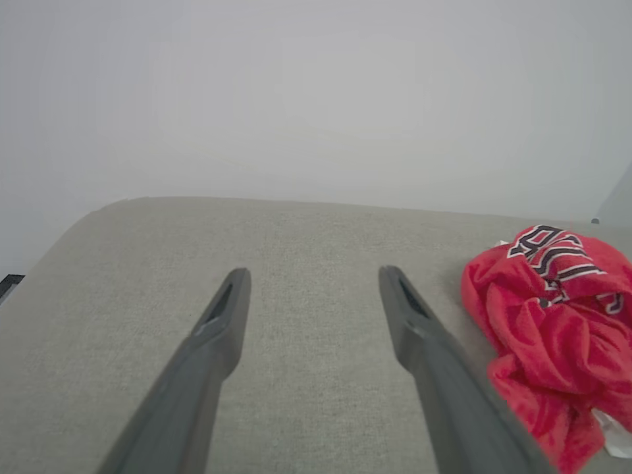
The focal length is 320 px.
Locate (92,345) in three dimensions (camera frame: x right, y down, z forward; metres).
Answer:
(-0.188, 0.091, 0.271)

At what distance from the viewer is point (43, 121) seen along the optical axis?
1.728ft

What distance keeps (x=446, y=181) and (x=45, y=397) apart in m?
0.68

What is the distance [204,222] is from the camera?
0.42m

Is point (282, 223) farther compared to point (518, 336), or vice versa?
point (282, 223)

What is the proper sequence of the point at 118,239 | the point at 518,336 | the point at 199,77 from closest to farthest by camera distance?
the point at 518,336, the point at 118,239, the point at 199,77

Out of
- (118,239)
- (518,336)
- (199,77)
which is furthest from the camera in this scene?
(199,77)

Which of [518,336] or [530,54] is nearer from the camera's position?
[518,336]

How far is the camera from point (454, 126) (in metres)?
0.59

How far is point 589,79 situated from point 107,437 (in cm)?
84.1

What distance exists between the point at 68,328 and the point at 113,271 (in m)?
0.07

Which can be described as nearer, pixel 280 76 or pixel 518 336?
pixel 518 336

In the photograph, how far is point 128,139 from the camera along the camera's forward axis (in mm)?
555

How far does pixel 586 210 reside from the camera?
0.75m

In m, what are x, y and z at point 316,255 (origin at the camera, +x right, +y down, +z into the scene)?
(0.001, 0.022, 0.376)

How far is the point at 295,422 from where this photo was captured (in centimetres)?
23.2

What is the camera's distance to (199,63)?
1.619 feet

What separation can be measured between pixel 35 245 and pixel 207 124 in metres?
0.47

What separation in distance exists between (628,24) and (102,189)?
982 millimetres

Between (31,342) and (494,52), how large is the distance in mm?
718

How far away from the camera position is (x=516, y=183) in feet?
2.24

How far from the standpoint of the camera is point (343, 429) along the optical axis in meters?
0.23

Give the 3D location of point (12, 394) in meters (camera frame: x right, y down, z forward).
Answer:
(-0.228, 0.118, 0.236)
